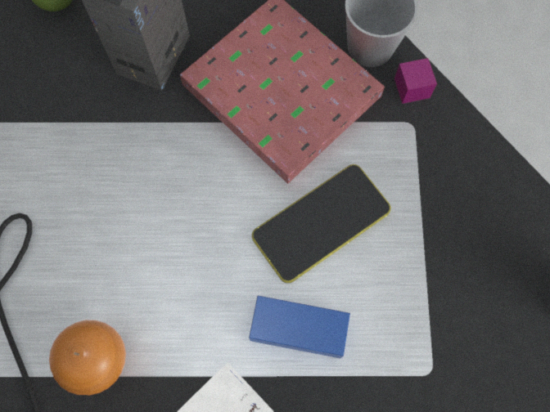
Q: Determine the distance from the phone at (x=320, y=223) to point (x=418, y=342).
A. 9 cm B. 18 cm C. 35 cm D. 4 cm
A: B
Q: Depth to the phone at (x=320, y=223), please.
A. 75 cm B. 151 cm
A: A
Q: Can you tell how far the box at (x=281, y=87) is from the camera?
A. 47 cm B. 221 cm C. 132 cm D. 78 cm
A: D
